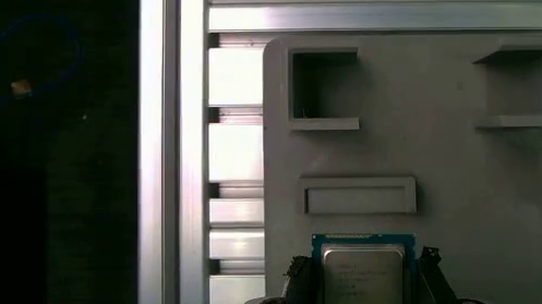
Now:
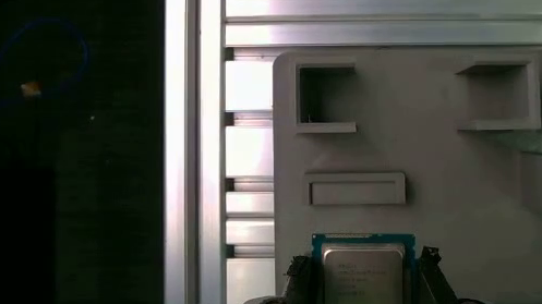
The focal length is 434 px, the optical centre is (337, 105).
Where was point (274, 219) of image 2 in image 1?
[264, 229]
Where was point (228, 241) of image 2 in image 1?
[211, 255]
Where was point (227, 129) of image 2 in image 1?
[210, 126]
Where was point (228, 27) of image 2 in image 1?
[212, 10]
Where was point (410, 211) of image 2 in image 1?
[421, 221]
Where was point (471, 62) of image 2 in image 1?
[495, 48]
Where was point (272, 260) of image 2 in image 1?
[261, 277]
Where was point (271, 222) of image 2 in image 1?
[260, 233]
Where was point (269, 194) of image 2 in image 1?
[259, 201]
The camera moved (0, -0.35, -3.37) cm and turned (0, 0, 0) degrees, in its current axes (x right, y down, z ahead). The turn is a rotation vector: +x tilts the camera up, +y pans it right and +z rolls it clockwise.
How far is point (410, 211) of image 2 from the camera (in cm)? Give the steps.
Match in image 1: (421, 221)
Lens distortion: small
Without the rotation = (421, 221) rotated by (0, 0, 0) degrees = (421, 221)
Shift in x = 421 - 410 = 11 px
Pixels from centre = 421 - 337 = 84 px
Depth = (focal length * move right - pixels from centre * move ahead) / shift = (434 * 0 - 84 * (-3.37)) / 11 = (0 - (-283.08)) / 11 = 283.08 / 11 = 25.7 cm
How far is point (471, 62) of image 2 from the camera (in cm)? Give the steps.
Match in image 1: (495, 48)
Lens distortion: small
Without the rotation = (495, 48) rotated by (0, 0, 0) degrees = (495, 48)
Shift in x = 495 - 471 = 24 px
Pixels from centre = 495 - 337 = 158 px
Depth = (focal length * move right - pixels from centre * move ahead) / shift = (434 * 0 - 158 * (-3.37)) / 24 = (0 - (-532.46)) / 24 = 532.46 / 24 = 22.2 cm
